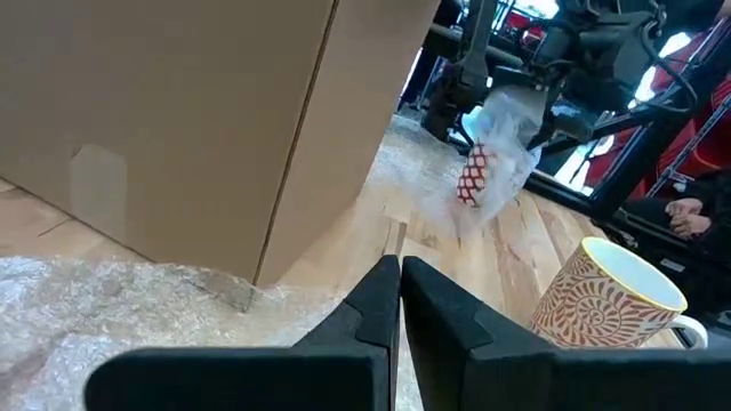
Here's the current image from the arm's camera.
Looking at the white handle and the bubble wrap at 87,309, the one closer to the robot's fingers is the bubble wrap.
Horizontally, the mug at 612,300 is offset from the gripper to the right.
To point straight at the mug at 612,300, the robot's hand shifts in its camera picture down.
